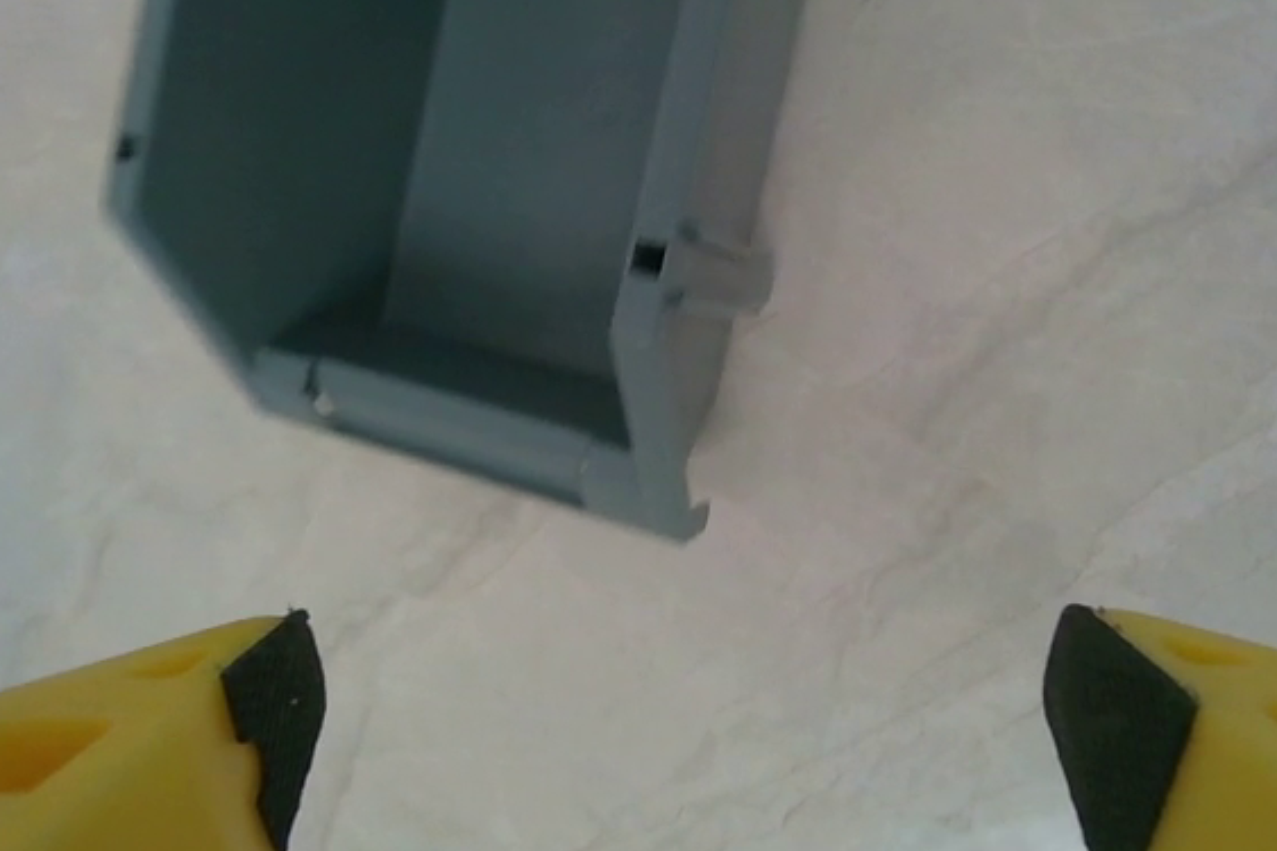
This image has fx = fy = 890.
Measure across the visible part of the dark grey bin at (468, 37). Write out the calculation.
Real size ≈ 17.3 cm
Edge pixels: (146, 17), (765, 156)
Size in pixels = √((765 − 146)² + (156 − 17)²) = 634 px
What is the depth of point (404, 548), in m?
0.331
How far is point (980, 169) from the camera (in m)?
0.273
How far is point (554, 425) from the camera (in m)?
0.251
